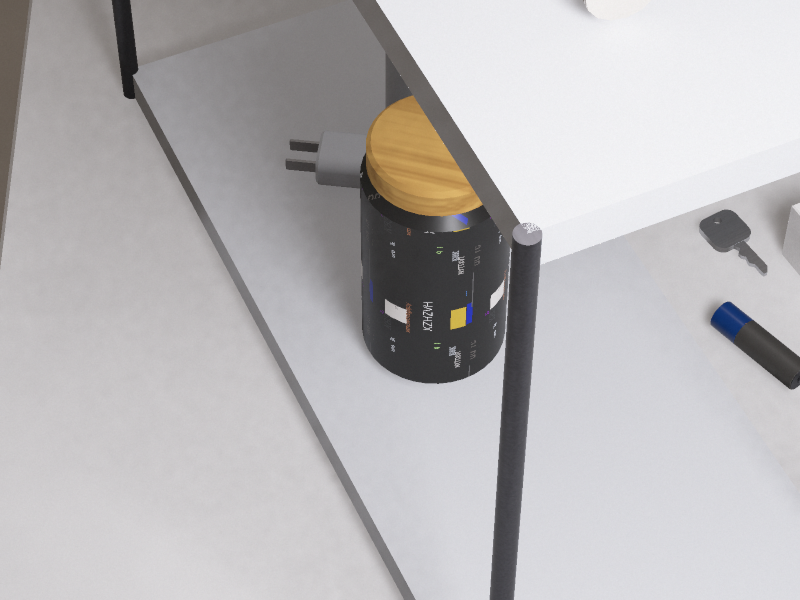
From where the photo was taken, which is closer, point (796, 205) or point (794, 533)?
point (794, 533)

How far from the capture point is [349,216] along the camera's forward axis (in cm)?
111.0

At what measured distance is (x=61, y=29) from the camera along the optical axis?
1213 millimetres

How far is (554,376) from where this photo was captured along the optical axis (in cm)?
105.1

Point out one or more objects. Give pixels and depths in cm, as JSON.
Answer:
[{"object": "key", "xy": [731, 237], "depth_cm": 112.1}, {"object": "jar", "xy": [427, 255], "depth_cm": 97.2}]

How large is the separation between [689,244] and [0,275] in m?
0.33

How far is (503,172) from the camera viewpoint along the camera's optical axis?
0.71 meters

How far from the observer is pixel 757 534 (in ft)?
3.27

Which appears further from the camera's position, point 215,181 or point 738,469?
point 215,181

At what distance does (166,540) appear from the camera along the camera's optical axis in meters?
1.01

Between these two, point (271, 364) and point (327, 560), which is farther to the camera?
point (271, 364)

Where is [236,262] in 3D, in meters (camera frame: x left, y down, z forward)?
(0.076, -0.018, 1.092)

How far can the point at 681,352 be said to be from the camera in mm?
1060

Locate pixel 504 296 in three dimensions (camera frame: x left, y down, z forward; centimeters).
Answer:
(-4.6, -0.2, 102.7)

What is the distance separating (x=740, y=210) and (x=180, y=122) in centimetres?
27.7

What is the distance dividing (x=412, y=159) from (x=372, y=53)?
0.23 meters

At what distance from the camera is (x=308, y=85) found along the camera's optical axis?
1165 millimetres
